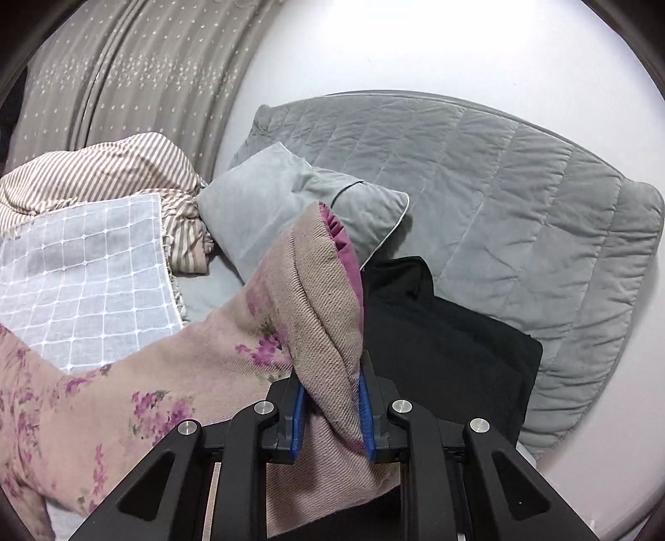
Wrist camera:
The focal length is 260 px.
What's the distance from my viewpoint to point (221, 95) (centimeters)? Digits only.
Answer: 155.4
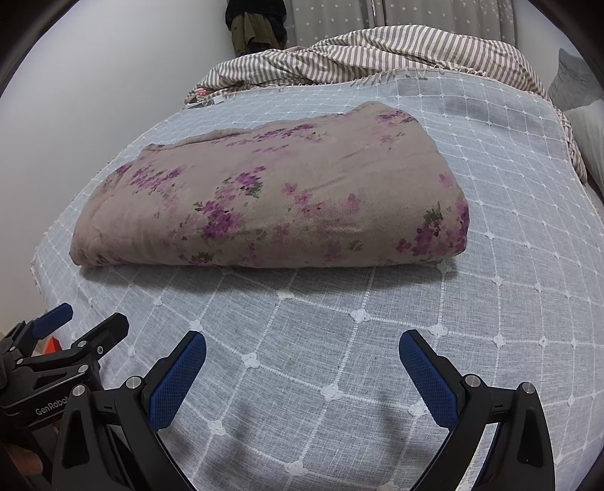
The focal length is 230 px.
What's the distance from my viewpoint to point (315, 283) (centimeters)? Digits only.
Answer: 21.9
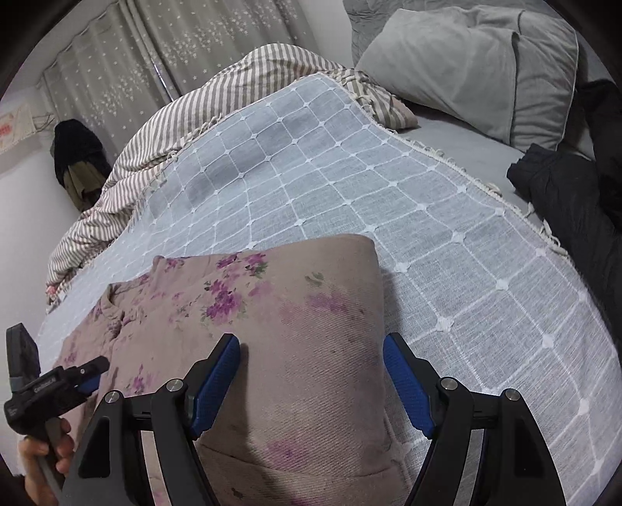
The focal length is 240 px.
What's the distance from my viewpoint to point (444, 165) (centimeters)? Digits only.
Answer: 29.7
